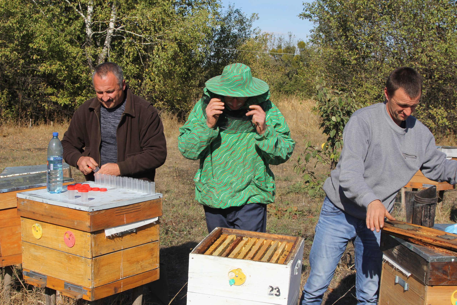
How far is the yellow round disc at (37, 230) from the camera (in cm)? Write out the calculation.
Endpoints: (37, 222), (37, 239)
True size ≈ 10.8 cm
Apparent size = 239 − 222 = 17 px
Focal length ≈ 360 px
Depth = focal length × true size / apparent size = 360 × 10.8 / 17 = 228.7 cm
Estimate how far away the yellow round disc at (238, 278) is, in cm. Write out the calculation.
Endpoints: (228, 276), (246, 276)
True size ≈ 9.9 cm
Apparent size = 246 − 228 = 18 px
Depth = focal length × true size / apparent size = 360 × 9.9 / 18 = 198.0 cm
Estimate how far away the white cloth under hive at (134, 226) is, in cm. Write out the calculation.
Endpoints: (104, 232), (158, 219)
True size ≈ 35.7 cm
Apparent size = √((158 − 104)² + (232 − 219)²) = 56 px
Depth = focal length × true size / apparent size = 360 × 35.7 / 56 = 229.5 cm
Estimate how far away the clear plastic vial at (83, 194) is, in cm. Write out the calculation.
Endpoints: (83, 188), (83, 201)
True size ≈ 8.7 cm
Apparent size = 201 − 188 = 13 px
Depth = focal length × true size / apparent size = 360 × 8.7 / 13 = 240.9 cm
